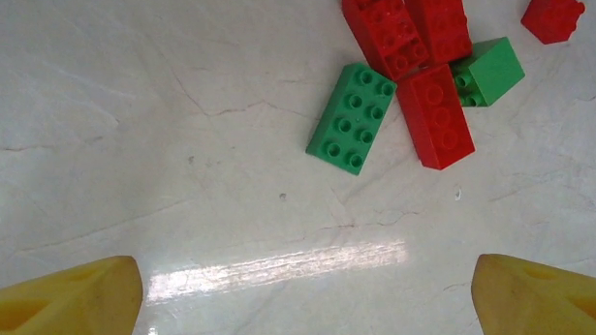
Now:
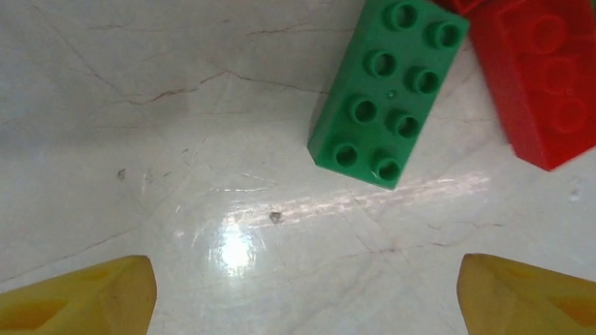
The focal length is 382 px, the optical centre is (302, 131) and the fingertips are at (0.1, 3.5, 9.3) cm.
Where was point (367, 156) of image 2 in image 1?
[345, 152]
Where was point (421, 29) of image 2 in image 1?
[374, 85]
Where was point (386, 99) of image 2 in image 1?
[355, 121]
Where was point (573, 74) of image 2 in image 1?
[449, 116]
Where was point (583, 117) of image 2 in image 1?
[456, 141]
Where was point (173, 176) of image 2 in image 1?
[223, 164]
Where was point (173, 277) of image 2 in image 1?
[211, 236]
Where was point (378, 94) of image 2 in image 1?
[352, 117]
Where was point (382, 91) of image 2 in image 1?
[354, 116]
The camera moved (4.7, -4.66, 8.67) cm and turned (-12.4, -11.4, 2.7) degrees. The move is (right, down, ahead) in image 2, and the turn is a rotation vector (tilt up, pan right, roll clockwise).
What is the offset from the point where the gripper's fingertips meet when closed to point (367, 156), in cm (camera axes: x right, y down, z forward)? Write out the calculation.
Same point in image 1: (345, 152)
Lens distortion: small
Corrected for the turn = (345, 152) rotated by (12.4, 11.4, -2.7) degrees = (425, 64)
Disparity in y = 64 - 156 = -92 px
Pixels from centre = 64 - 131 = -67 px
Depth = (focal length * move down - pixels from centre * move ahead) / disparity = (382 * (-4.66) - (-67) * 8.67) / (-92) = (-1780.12 - (-580.89)) / (-92) = -1199.23 / (-92) = 13.0 cm
Right of the camera = (x - centre x) * depth / focal length = (367 - 302) * 13.0 / 382 = 2.2 cm
Down from the camera = (y - centre y) * depth / focal length = (156 - 131) * 13.0 / 382 = 0.9 cm
From the fingertips = (right, down, depth) - fingertips = (2.2, 0.9, 13.0) - (0.1, 3.5, 9.3) = (2.1, -2.6, 3.7) cm
Between the fingers? no
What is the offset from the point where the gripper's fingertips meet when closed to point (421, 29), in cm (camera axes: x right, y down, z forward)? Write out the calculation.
Same point in image 1: (374, 85)
Lens distortion: small
Corrected for the turn = (374, 85) rotated by (12.4, 11.4, -2.7) degrees = (459, -14)
Disparity in y = -14 - 29 = -43 px
Pixels from centre = -14 - 131 = -145 px
Depth = (focal length * move down - pixels from centre * move ahead) / disparity = (382 * (-4.66) - (-145) * 8.67) / (-43) = (-1780.12 - (-1257.15)) / (-43) = -522.97 / (-43) = 12.2 cm
Right of the camera = (x - centre x) * depth / focal length = (421 - 302) * 12.2 / 382 = 3.8 cm
Down from the camera = (y - centre y) * depth / focal length = (29 - 131) * 12.2 / 382 = -3.3 cm
From the fingertips = (right, down, depth) - fingertips = (3.8, -3.3, 12.2) - (0.1, 3.5, 9.3) = (3.7, -6.8, 2.9) cm
Between the fingers? no
